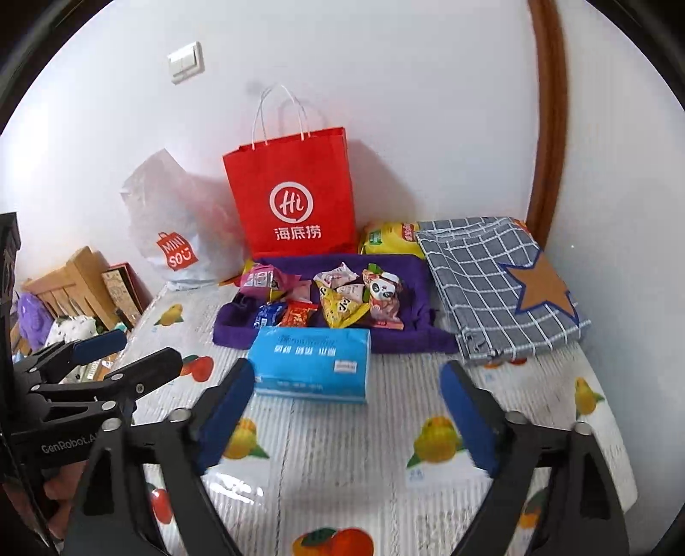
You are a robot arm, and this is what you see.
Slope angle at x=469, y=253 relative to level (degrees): 15
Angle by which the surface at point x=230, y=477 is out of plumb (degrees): 90
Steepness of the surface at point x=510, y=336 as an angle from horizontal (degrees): 9
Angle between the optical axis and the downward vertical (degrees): 54
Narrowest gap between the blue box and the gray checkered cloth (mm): 122
